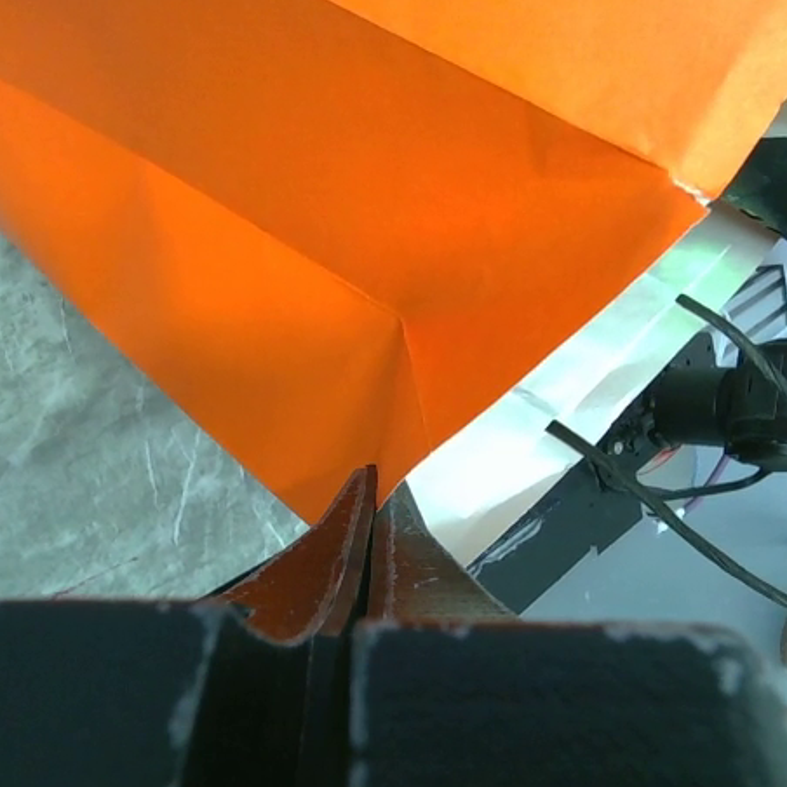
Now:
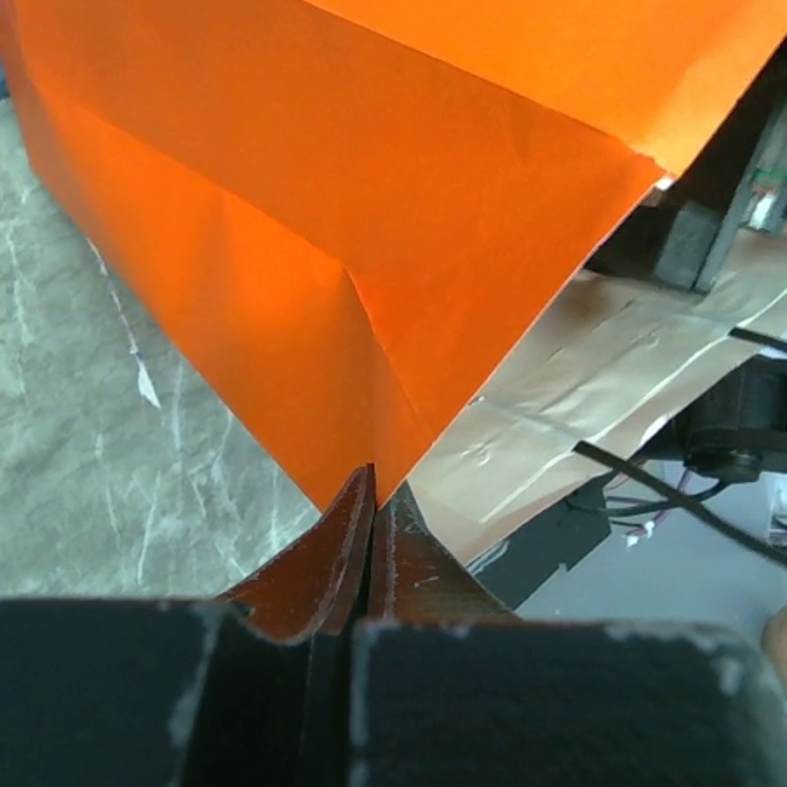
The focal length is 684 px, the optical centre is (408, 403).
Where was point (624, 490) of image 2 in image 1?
[656, 475]
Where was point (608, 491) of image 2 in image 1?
[641, 476]
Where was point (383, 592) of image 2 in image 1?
on the gripper
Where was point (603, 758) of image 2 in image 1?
on the gripper
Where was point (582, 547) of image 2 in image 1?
[613, 531]
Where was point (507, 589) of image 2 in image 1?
[538, 571]
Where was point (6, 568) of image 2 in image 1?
[43, 526]
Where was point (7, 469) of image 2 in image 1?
[48, 424]
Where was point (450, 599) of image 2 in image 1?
on the gripper
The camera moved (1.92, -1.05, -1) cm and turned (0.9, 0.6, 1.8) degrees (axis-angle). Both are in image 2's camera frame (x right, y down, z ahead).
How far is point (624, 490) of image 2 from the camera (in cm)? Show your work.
Same point in image 1: (656, 475)
Lens distortion: small
Corrected for the turn = (656, 475) rotated by (-0.9, -0.6, -1.8) degrees = (651, 478)
Shift in x = 651 - 624 = 27 px
Pixels from centre = 651 - 408 = 243 px
Depth = (focal length × move right - pixels from centre × move ahead) / shift = (684 × 1.92 - 243 × (-1)) / 27 = (1313.28 - (-243)) / 27 = 1556.28 / 27 = 57.6 cm
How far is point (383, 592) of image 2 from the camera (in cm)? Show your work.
Same point in image 1: it moves with the camera, so can't triangulate
Depth by eye ≈ 8.2 cm
